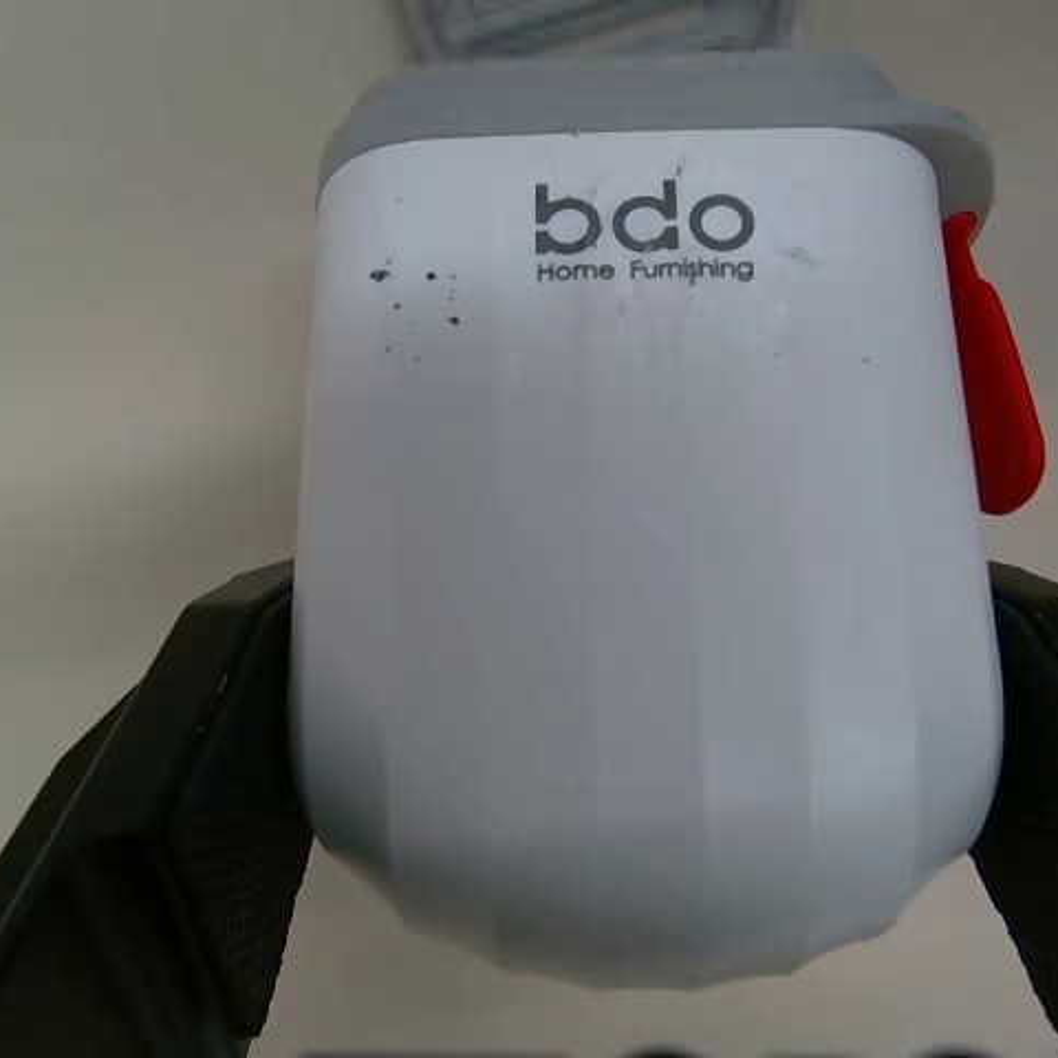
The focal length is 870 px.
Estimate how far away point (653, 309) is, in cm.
7.3
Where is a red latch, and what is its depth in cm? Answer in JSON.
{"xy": [1008, 439], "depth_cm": 8.9}
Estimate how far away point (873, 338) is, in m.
0.07
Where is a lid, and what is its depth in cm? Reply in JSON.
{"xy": [448, 111], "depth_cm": 8.0}
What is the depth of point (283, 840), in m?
0.07
